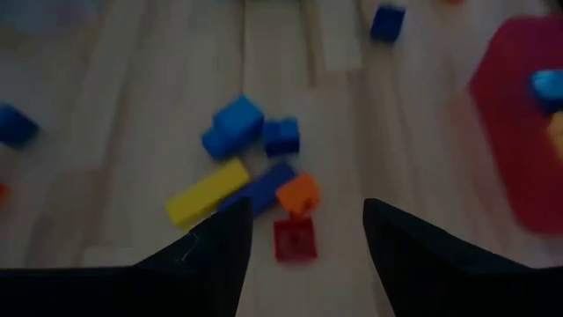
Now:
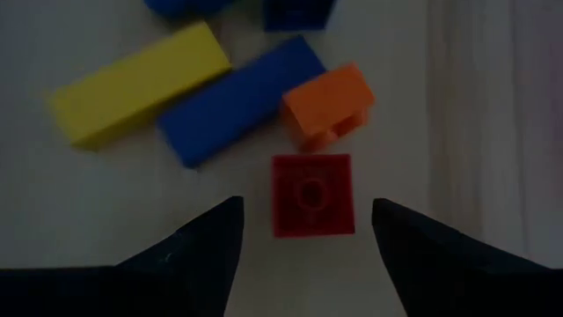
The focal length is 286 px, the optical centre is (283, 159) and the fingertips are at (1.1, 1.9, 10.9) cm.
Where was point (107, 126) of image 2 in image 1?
[194, 214]
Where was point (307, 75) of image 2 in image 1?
[286, 179]
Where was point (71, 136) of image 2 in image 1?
[177, 220]
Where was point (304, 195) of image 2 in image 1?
[291, 240]
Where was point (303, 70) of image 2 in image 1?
[286, 177]
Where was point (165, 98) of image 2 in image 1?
[220, 198]
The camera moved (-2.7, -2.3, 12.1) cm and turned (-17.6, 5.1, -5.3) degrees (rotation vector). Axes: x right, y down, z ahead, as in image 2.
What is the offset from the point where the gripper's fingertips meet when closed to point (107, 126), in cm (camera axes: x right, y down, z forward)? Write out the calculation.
In image 1: (194, 214)
Lens distortion: small
Without the rotation = (194, 214) rotated by (17.6, -5.1, 5.3) degrees = (165, 116)
Disparity in x = 165 - 107 = 58 px
Pixels from centre = 165 - 283 = -118 px
Depth = (focal length * move right - pixels from centre * move ahead) / disparity = (286 * (-2.7) - (-118) * 12.1) / 58 = (-772.2 - (-1427.8)) / 58 = 655.6 / 58 = 11.3 cm
Right of the camera = (x - centre x) * depth / focal length = (107 - 283) * 11.3 / 286 = -7.0 cm
Down from the camera = (y - centre y) * depth / focal length = (126 - 159) * 11.3 / 286 = -1.3 cm
From the fingertips = (right, down, depth) - fingertips = (-7.0, -1.3, 11.3) - (1.1, 1.9, 10.9) = (-8.1, -3.2, 0.4) cm
Between the fingers? no
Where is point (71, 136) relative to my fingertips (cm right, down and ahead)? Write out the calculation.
In image 1: (177, 220)
Lens distortion: small
Without the rotation = (177, 220) rotated by (17.6, -5.1, 5.3) degrees = (147, 120)
Disparity in x = 147 - 71 = 76 px
Pixels from centre = 147 - 283 = -136 px
Depth = (focal length * move right - pixels from centre * move ahead) / disparity = (286 * (-2.7) - (-136) * 12.1) / 76 = (-772.2 - (-1645.6)) / 76 = 873.4 / 76 = 11.5 cm
Right of the camera = (x - centre x) * depth / focal length = (71 - 283) * 11.5 / 286 = -8.5 cm
Down from the camera = (y - centre y) * depth / focal length = (136 - 159) * 11.5 / 286 = -0.9 cm
From the fingertips = (right, down, depth) - fingertips = (-8.5, -0.9, 11.5) - (1.1, 1.9, 10.9) = (-9.6, -2.8, 0.6) cm
Between the fingers? no
